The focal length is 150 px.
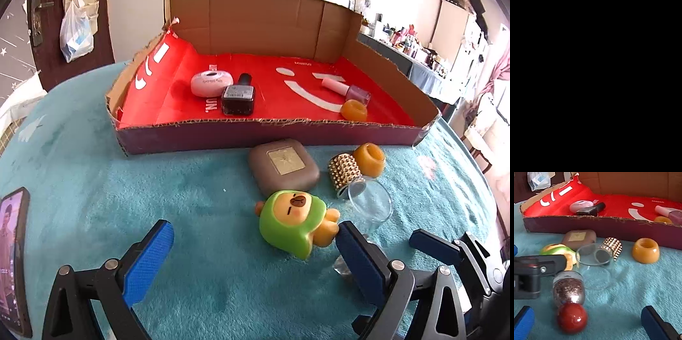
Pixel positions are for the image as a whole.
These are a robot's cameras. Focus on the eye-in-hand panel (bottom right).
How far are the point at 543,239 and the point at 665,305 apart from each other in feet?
0.71

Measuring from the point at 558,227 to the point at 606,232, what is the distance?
0.09m

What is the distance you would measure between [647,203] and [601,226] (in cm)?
22.0

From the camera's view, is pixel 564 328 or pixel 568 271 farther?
pixel 568 271

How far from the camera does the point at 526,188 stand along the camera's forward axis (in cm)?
95.0

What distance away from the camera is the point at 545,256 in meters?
0.12

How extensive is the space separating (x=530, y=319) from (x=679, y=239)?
0.19 meters

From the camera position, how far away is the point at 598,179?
41.1 centimetres

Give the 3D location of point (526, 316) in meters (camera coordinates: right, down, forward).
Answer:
(-0.053, 0.045, 0.091)

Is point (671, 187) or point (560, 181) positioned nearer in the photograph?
point (671, 187)

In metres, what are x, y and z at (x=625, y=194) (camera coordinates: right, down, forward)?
(0.087, -0.190, 0.411)

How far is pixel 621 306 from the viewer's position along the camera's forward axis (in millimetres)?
129

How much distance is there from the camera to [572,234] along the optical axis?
212 mm

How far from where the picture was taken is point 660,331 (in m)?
0.08

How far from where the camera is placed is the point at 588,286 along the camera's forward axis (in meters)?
0.15

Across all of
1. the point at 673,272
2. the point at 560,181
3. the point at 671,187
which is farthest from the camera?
the point at 560,181

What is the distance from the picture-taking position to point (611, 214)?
293 mm

